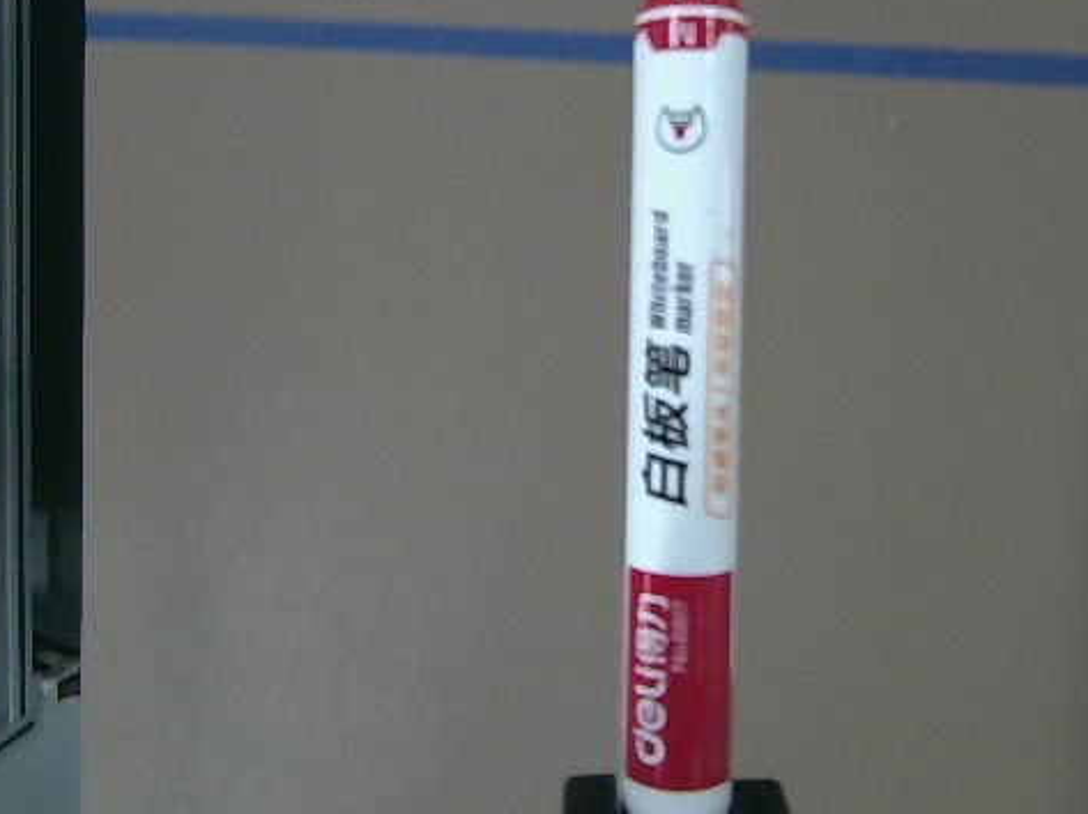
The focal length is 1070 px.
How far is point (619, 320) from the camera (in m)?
0.351
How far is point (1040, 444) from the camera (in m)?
0.334
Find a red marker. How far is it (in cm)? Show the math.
Location: (691, 54)
Edges: (629, 391), (737, 393)
Span in pixels = sqrt((737 - 629)^2 + (393 - 391)^2) = 108 px
True span ≈ 1.2 cm
Distance from the camera = focal length * true span / span in pixels = 1070 * 1.2 / 108 = 11.9 cm
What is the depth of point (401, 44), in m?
0.353
